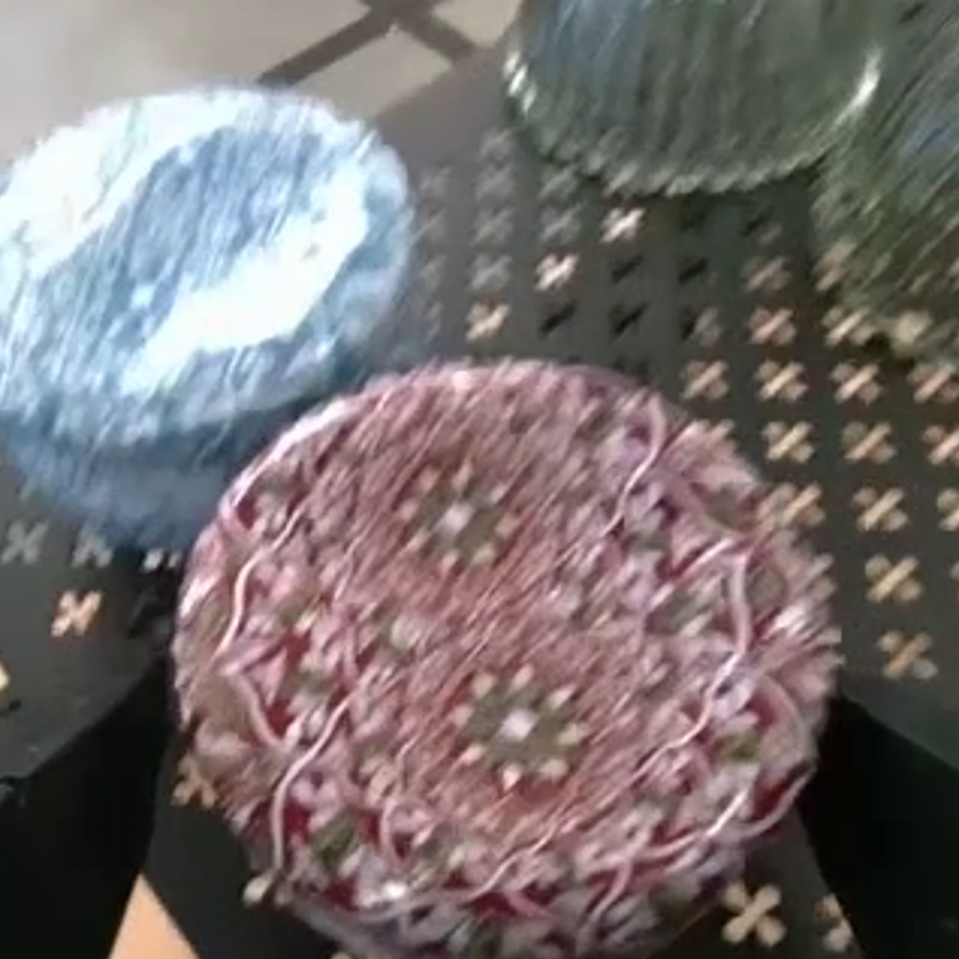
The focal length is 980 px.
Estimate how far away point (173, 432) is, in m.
0.10
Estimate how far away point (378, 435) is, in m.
0.10
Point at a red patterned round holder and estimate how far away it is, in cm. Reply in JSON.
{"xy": [508, 652], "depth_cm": 8.9}
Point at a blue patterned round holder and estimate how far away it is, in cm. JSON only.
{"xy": [173, 272], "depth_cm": 11.0}
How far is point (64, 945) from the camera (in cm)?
8.2
